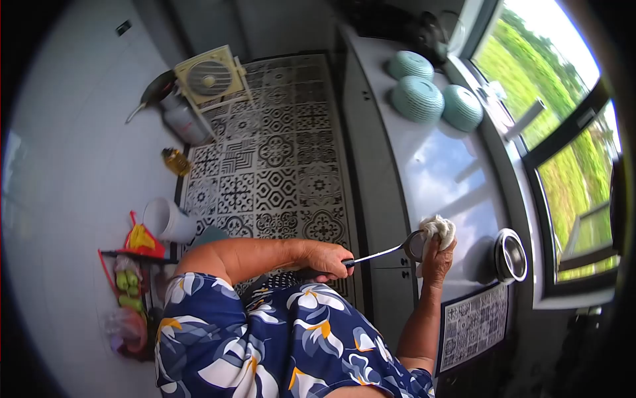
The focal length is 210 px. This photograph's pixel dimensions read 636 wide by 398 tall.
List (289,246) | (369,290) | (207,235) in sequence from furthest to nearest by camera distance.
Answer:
(207,235) > (369,290) > (289,246)

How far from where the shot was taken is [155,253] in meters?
0.92

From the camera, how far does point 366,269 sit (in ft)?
4.18

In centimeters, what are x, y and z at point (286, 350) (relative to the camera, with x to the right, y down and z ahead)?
(-2.8, 14.9, 16.8)

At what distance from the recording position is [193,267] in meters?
0.27

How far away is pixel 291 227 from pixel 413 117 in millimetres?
1056

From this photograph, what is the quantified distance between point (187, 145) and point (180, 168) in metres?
0.38

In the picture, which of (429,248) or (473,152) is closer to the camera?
(429,248)

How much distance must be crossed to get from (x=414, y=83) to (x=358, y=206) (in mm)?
942

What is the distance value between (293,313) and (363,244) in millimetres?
1177

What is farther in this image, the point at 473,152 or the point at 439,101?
the point at 473,152

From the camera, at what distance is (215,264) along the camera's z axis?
28.9cm

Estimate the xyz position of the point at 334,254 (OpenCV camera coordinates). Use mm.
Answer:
(38, 95, 373)

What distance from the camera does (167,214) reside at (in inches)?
42.63

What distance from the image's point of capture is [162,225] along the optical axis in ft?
3.58

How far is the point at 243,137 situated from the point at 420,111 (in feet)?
4.87

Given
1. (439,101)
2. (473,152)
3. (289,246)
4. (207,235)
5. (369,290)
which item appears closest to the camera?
(289,246)

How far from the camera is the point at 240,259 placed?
0.32 m

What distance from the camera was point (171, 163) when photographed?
143.1cm

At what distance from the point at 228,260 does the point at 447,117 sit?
3.271 ft

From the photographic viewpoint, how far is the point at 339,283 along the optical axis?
127.8 cm

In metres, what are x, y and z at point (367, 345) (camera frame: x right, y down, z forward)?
(0.073, 0.193, 0.222)
